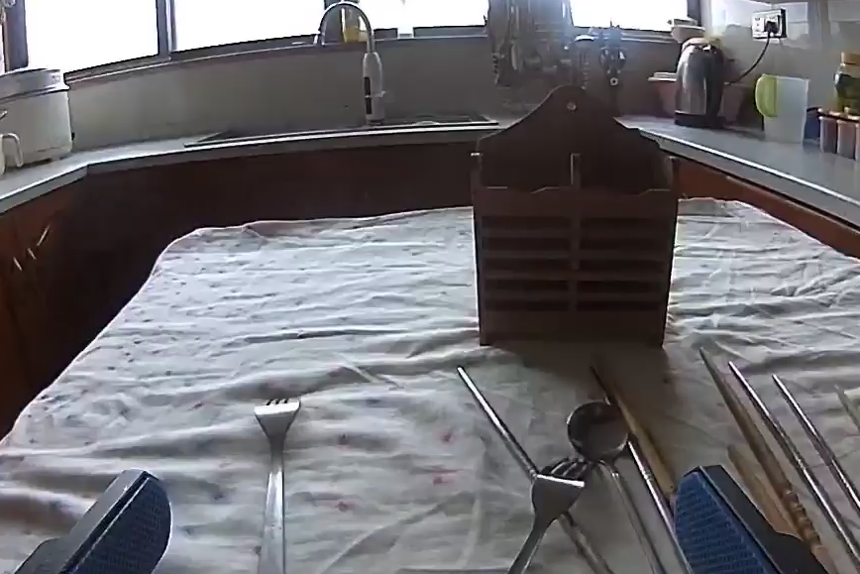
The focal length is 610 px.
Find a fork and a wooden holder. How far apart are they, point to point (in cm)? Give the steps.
Fork: at (274, 416), depth ≈ 35.0 cm
Wooden holder: at (577, 206), depth ≈ 40.8 cm
Difference across the image ≈ 23.4 cm
Depth difference = 40.8 − 35.0 = 5.8 cm
Distance = √(difference across the image² + depth difference²) = √(23.4² + 5.8²) = 24.1 cm
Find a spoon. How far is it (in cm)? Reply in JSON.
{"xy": [598, 430], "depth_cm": 31.5}
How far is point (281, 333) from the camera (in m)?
0.482
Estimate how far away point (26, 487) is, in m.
0.288
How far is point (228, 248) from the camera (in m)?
0.713
